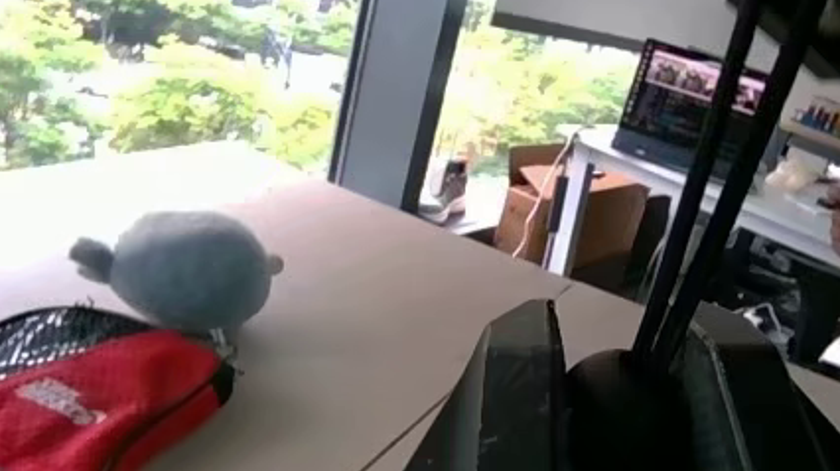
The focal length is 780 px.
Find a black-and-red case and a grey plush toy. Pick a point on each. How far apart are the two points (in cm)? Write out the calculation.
Black-and-red case: pixel (38, 464), depth ≈ 27.9 cm
Grey plush toy: pixel (184, 267), depth ≈ 40.4 cm
Difference across the image ≈ 7.2 cm
Depth difference = 40.4 − 27.9 = 12.5 cm
Straight-line distance = √(difference across the image² + depth difference²) = √(7.2² + 12.5²) = 14.4 cm
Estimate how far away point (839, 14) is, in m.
0.120
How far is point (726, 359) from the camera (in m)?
0.079
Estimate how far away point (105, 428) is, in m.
0.302
